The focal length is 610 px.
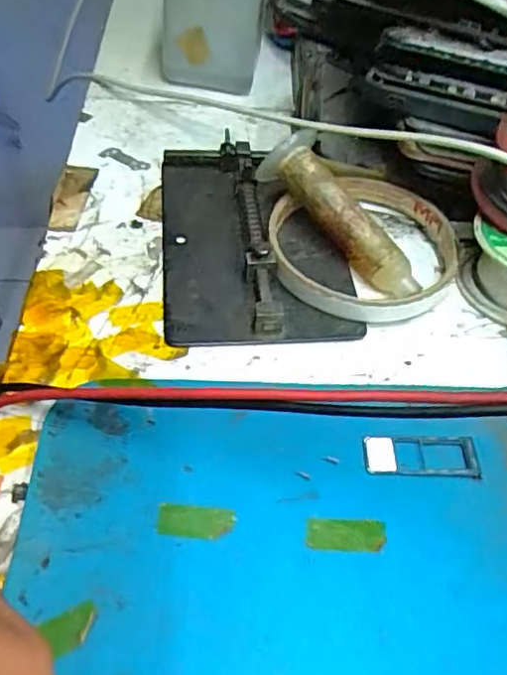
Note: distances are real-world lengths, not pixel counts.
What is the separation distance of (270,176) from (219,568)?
6.64 inches

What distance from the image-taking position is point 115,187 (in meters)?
0.292

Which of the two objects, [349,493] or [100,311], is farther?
[100,311]

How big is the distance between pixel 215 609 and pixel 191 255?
145 millimetres

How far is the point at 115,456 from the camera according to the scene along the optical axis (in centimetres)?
19.9

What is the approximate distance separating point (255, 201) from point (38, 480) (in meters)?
0.158

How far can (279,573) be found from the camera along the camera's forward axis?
181 mm

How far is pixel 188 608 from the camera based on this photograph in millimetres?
172

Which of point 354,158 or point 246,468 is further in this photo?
point 354,158

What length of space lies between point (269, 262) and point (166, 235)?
0.052 m

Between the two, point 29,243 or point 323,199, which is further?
point 29,243

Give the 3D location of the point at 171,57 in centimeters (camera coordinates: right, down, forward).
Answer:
(-5.0, -17.2, 37.1)

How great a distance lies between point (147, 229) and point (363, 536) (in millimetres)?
161

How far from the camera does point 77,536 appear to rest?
182mm

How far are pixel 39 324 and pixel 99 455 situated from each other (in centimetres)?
6.4

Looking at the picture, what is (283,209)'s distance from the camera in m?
0.270

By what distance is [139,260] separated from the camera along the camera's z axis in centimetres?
26.0

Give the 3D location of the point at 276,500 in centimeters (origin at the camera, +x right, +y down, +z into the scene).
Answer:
(0.7, 5.2, 19.5)

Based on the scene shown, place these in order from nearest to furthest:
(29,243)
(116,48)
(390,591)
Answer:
(390,591) < (116,48) < (29,243)

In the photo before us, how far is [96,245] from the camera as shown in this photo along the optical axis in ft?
0.863

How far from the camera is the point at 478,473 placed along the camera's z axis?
0.204 meters

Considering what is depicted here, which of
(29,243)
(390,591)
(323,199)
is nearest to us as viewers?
(390,591)

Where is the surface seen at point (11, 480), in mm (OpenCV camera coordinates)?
(-76, 45, 192)
